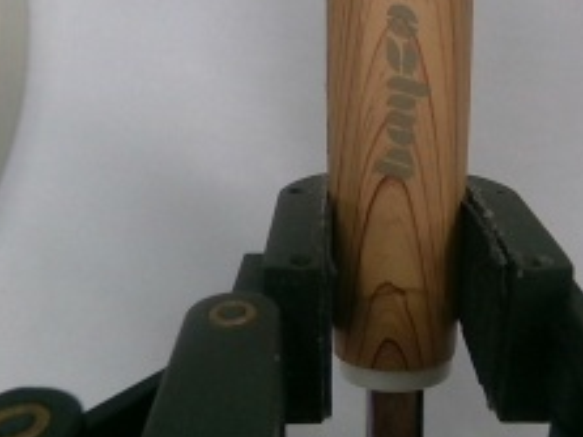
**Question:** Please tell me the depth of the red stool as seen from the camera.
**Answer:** I don't see a red stool.

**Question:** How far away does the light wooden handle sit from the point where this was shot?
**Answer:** The distance from the camera to the light wooden handle is 8.4 cm.

